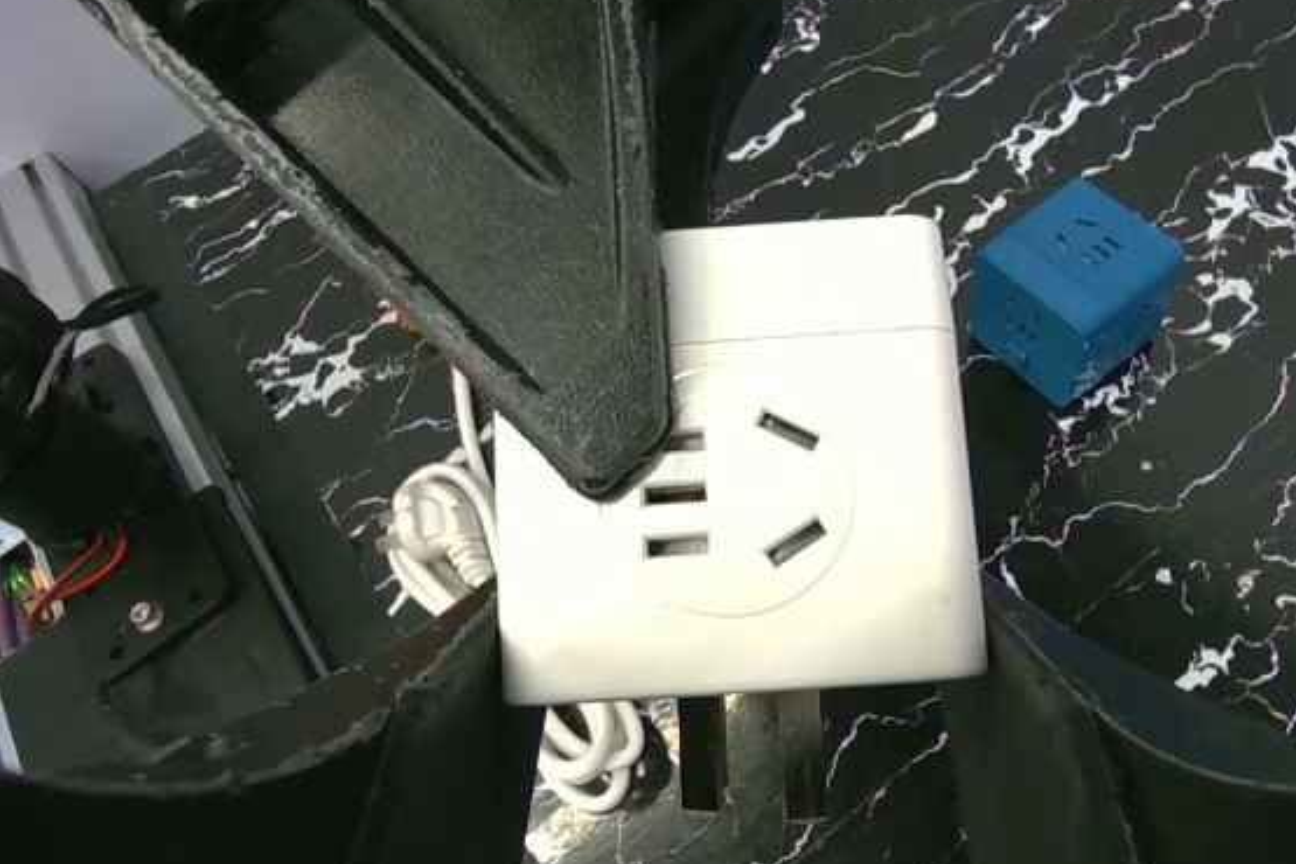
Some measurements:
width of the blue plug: 3.0 inches
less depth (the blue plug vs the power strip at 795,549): The power strip
